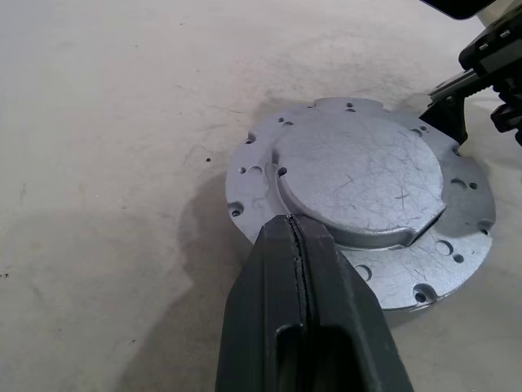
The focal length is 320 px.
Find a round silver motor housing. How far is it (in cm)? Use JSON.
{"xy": [404, 204], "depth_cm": 10.3}
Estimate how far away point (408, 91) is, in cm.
23.1
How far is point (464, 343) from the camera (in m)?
0.11
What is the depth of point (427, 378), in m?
0.11
